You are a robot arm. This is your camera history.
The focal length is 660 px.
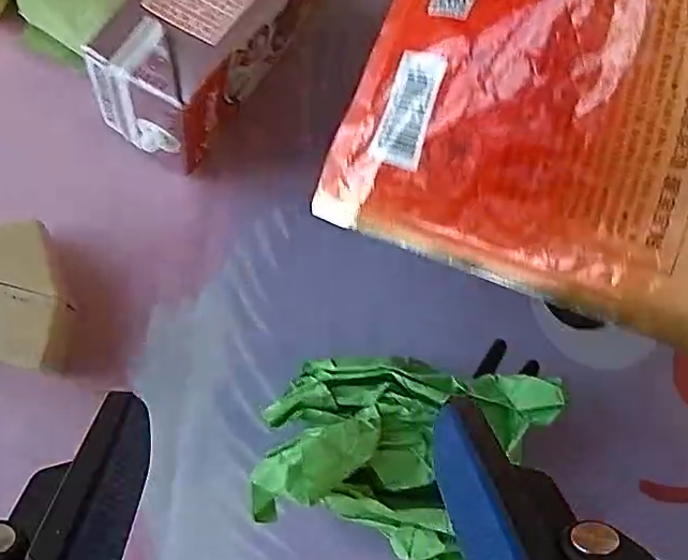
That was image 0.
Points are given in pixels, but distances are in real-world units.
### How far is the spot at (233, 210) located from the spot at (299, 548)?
About 115 mm, straight-line.

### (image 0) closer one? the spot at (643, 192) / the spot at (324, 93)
The spot at (643, 192) is in front.

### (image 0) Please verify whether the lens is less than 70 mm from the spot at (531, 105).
no

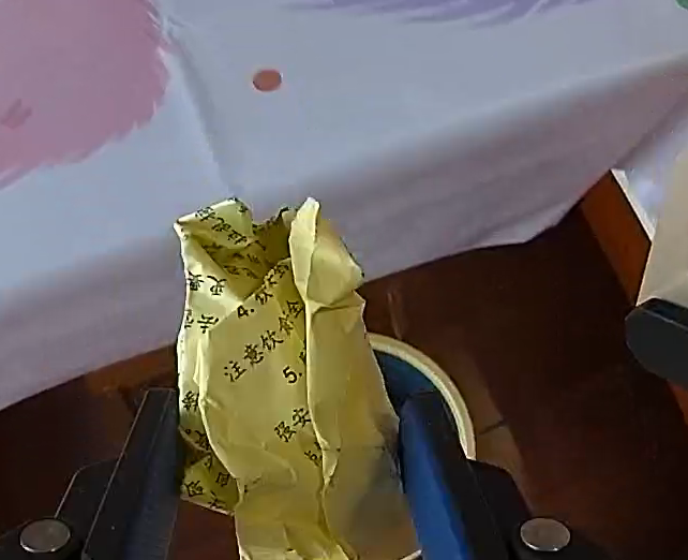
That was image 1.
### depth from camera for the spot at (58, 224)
Estimated at 262 mm.

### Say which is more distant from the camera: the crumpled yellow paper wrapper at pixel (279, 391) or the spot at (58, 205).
I'd go with the spot at (58, 205).

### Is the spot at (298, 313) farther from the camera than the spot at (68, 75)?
no

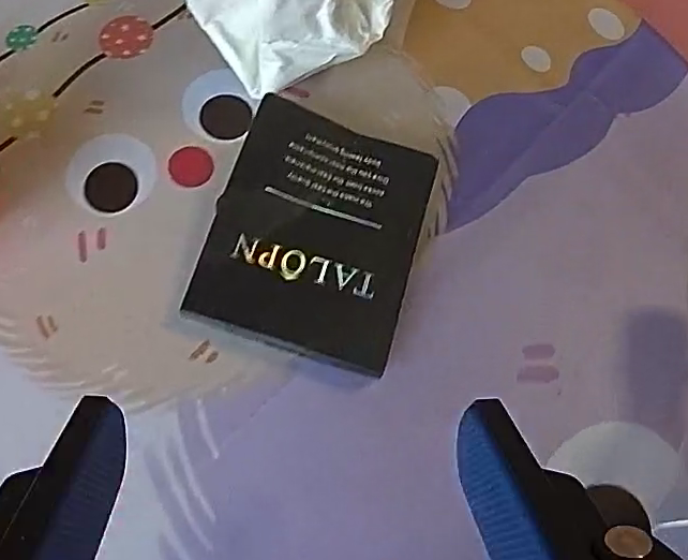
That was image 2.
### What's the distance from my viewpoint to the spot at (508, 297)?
Somewhere near 213 mm.

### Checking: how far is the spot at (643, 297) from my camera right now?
About 222 mm.

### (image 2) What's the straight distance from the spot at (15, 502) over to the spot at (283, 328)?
Around 109 mm, point to point.

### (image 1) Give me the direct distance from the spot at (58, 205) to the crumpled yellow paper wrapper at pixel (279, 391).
Close to 190 mm.

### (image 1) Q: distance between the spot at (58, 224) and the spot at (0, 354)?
About 82 mm.

